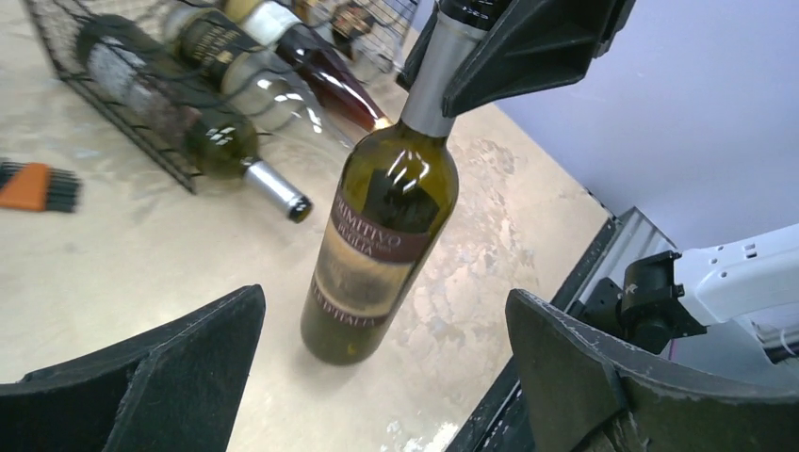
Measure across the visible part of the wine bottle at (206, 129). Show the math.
True span ≈ 29.0 cm
Opposite edges: (82, 26), (307, 214)
Span in the image = √((307 − 82)² + (214 − 26)²) = 293 px
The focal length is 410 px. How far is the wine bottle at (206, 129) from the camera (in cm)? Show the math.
Depth = focal length × true span / span in the image = 410 × 29.0 / 293 = 40.6 cm
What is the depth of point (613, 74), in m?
0.629
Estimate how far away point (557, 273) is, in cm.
57.2
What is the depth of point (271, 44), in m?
0.504
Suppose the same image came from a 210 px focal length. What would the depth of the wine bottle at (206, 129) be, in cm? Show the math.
Depth = focal length × true span / span in the image = 210 × 29.0 / 293 = 20.8 cm
